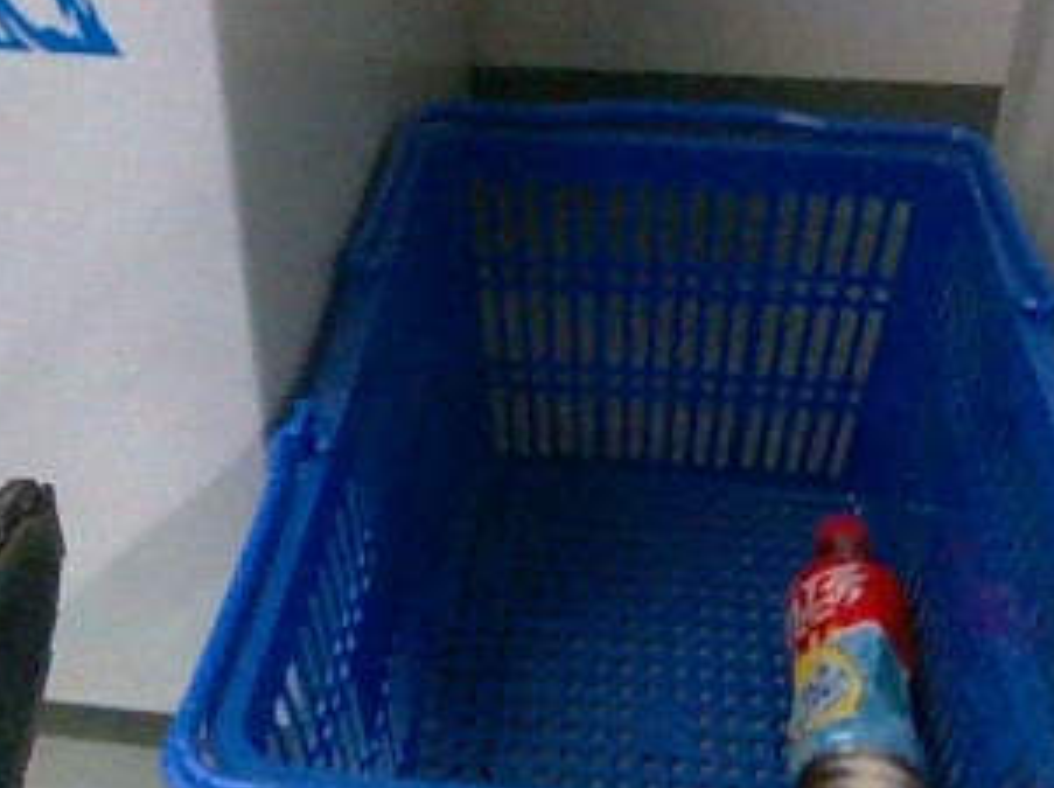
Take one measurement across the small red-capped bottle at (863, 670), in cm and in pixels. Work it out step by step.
Real size ≈ 6.3 cm
Edge pixels: (794, 679), (916, 664)
Size in the image = √((916 − 794)² + (679 − 664)²) = 123 px
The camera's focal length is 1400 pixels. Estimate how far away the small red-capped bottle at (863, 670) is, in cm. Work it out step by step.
Distance from the camera = focal length × real size / size in the image = 1400 × 6.3 / 123 = 71.7 cm
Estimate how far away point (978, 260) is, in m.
0.665
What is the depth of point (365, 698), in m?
0.631
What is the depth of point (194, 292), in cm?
52.8
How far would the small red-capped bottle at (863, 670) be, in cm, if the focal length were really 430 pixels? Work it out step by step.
Distance from the camera = focal length × real size / size in the image = 430 × 6.3 / 123 = 22.0 cm
